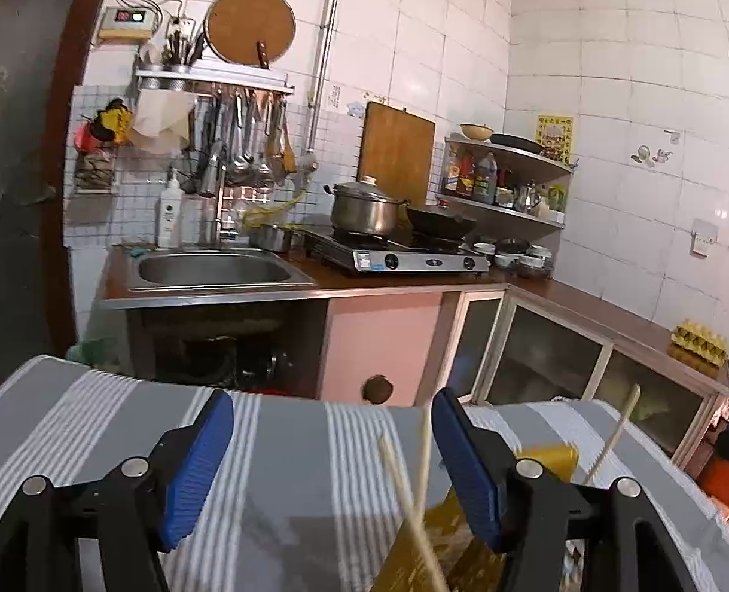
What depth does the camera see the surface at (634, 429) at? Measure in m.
Approx. 0.513 meters
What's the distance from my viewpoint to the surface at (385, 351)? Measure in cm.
Approx. 132.6 centimeters
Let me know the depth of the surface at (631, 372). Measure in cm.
Approx. 113.0 centimeters
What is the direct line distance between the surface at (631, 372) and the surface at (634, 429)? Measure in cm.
Approx. 81.9 centimeters
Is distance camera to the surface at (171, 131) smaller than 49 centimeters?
No
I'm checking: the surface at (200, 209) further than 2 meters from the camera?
No
